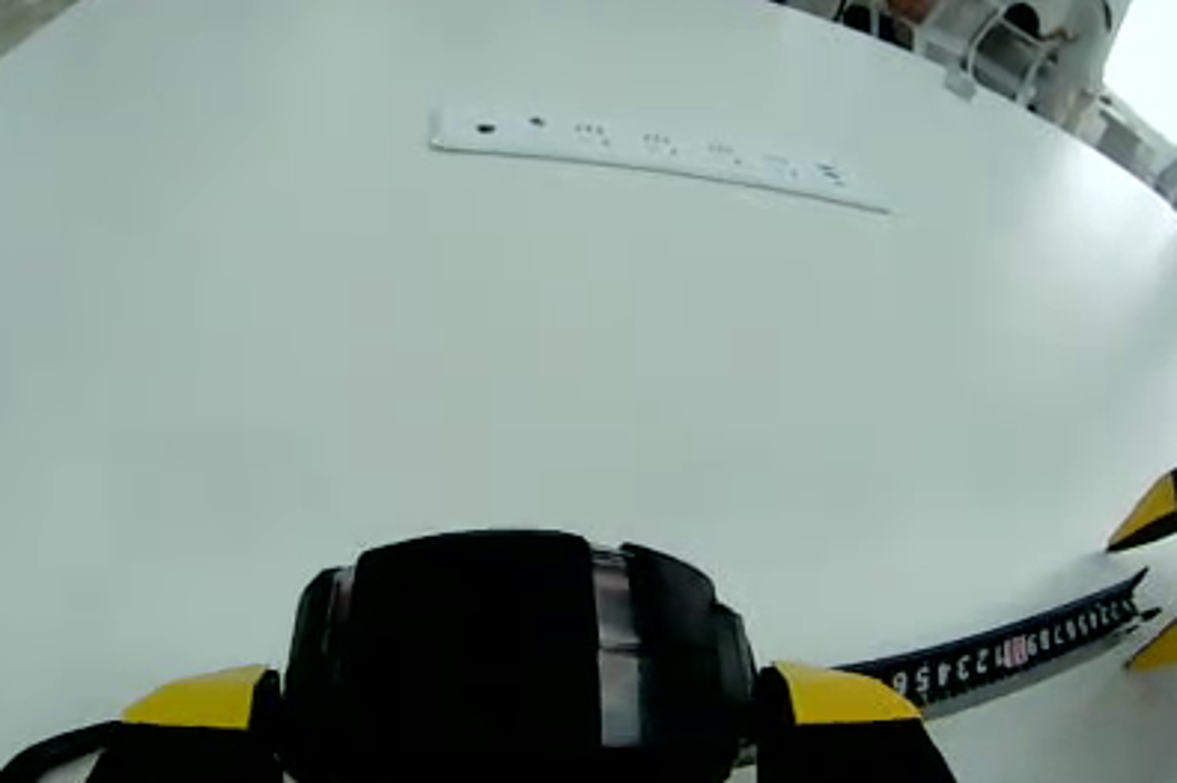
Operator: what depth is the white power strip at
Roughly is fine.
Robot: Somewhere near 34 centimeters.
